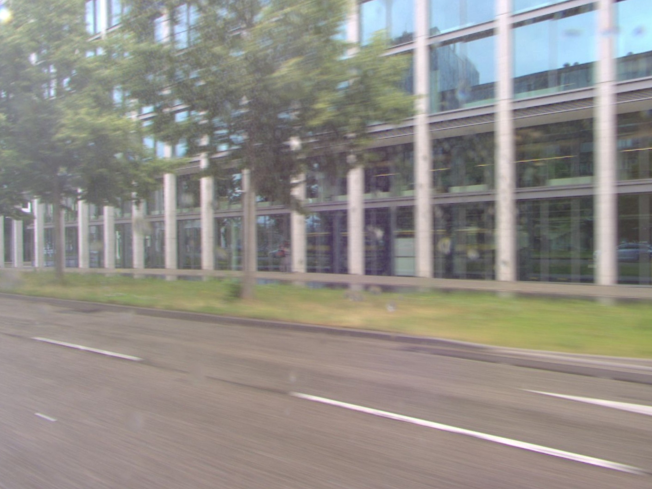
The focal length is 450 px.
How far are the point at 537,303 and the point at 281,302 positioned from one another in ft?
22.1

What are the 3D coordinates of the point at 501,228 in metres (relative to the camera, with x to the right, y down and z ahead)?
(7.41, -0.63, 18.74)

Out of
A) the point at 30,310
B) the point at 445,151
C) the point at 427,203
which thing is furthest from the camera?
the point at 445,151

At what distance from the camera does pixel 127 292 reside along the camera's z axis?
14834 mm

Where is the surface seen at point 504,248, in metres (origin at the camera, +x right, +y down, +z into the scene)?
(7.52, 0.18, 18.67)

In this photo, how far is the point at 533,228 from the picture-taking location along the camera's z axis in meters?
19.9

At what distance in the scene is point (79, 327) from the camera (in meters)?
9.15

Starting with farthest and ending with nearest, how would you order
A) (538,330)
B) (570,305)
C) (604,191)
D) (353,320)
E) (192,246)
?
(192,246) > (604,191) > (570,305) > (353,320) > (538,330)

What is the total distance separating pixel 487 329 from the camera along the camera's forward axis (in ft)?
26.0

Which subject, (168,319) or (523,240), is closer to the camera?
(168,319)

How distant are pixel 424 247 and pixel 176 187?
19.0 metres

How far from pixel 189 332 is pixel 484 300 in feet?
25.5

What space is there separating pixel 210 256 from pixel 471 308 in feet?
72.8

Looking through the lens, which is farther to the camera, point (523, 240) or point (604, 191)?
point (523, 240)

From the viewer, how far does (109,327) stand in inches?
367

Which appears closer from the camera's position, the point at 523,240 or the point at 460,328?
the point at 460,328

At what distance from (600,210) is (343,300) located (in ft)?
38.1

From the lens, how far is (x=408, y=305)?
444 inches

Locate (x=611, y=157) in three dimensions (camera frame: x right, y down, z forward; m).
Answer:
(10.69, -3.15, 16.38)

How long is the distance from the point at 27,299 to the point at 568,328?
50.4 feet

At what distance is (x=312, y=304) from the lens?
12219mm

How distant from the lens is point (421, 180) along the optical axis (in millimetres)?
20867

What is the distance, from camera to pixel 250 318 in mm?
9552
